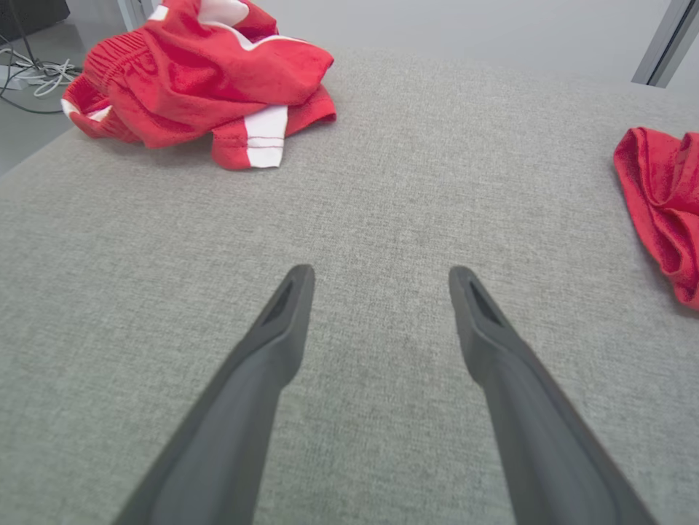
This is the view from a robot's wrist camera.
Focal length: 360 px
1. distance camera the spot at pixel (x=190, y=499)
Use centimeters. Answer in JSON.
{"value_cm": 5.5}
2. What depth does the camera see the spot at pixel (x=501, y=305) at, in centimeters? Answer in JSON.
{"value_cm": 15.0}
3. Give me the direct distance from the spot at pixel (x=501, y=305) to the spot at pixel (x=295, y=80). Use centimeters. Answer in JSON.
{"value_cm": 17.8}
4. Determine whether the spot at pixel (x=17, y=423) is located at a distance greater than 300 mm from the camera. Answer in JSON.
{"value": false}
